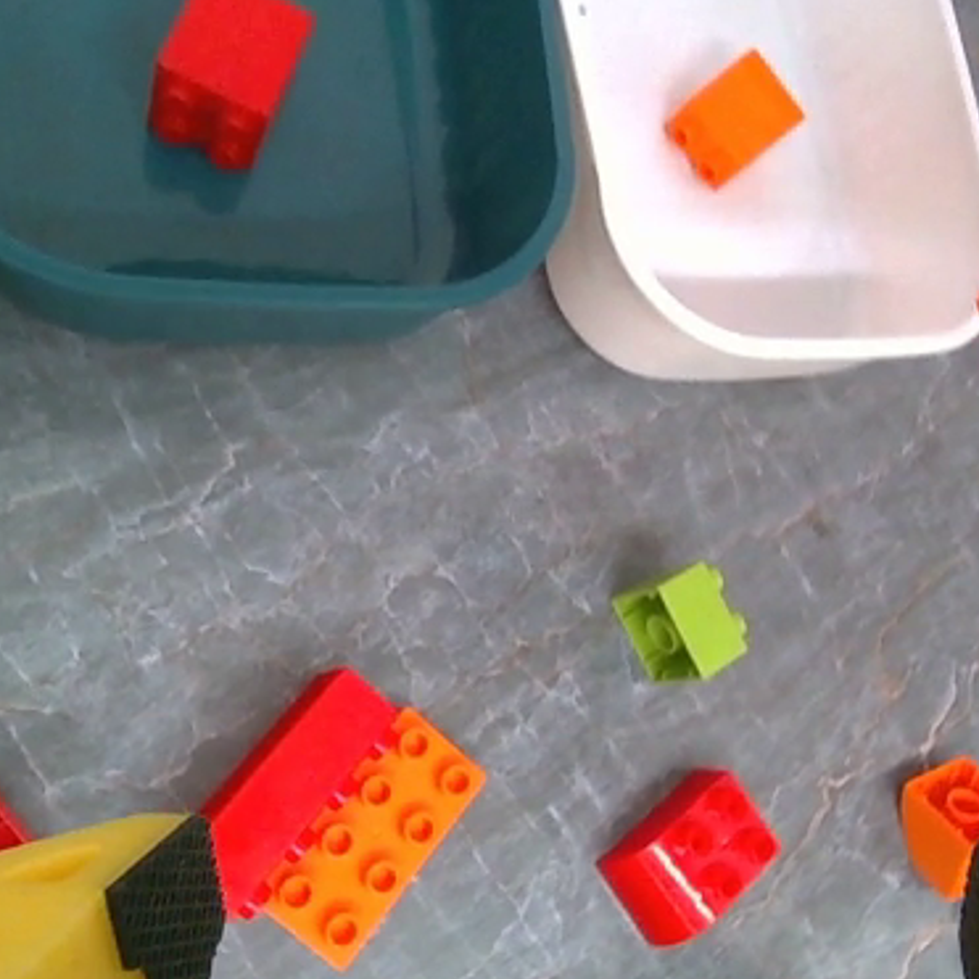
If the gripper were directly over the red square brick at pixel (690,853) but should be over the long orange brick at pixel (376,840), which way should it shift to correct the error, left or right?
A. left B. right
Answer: A
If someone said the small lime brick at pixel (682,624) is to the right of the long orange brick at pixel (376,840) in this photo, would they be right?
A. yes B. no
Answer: A
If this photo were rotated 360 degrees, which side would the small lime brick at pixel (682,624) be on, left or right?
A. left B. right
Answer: B
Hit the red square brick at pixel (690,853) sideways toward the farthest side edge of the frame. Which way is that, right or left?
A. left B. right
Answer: A
